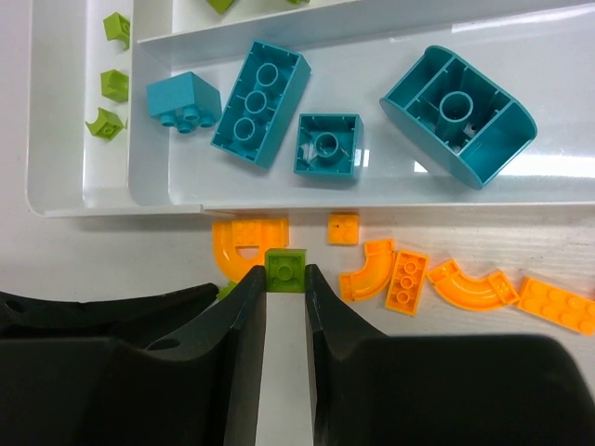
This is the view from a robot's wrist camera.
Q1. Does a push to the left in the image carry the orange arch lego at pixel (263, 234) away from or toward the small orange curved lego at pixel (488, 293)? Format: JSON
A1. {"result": "away from"}

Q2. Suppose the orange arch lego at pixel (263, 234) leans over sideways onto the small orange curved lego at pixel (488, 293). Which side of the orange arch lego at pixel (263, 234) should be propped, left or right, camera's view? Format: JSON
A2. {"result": "right"}

